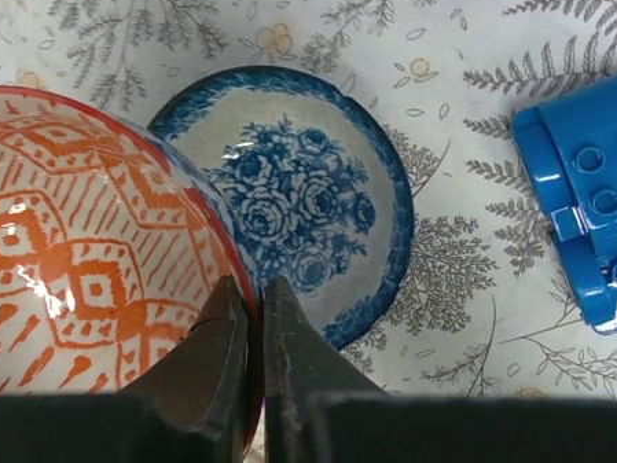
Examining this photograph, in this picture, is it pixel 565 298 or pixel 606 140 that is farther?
pixel 565 298

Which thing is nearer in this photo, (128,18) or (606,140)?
(606,140)

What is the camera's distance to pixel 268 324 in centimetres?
10.9

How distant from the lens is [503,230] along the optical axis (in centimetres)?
26.5

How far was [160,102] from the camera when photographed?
0.294 metres

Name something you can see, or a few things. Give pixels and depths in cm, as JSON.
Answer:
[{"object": "blue-and-white bowl", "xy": [318, 190], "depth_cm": 26.8}, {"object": "red-patterned bowl", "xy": [29, 231], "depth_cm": 17.5}]

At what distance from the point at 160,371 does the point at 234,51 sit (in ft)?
0.729

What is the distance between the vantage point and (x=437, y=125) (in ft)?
0.863

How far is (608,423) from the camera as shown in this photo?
3.4cm

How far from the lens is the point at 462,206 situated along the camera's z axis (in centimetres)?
26.7

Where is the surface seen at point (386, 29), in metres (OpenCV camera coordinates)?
(0.034, -0.088, 0.261)

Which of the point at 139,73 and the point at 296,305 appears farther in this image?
the point at 139,73

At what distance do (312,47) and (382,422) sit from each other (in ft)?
0.836

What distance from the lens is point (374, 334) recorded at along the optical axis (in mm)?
289

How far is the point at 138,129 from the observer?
0.428 ft

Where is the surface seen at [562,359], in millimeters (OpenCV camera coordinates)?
(110, 56, 270)

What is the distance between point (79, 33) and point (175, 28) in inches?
2.20

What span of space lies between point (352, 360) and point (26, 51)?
0.237 meters
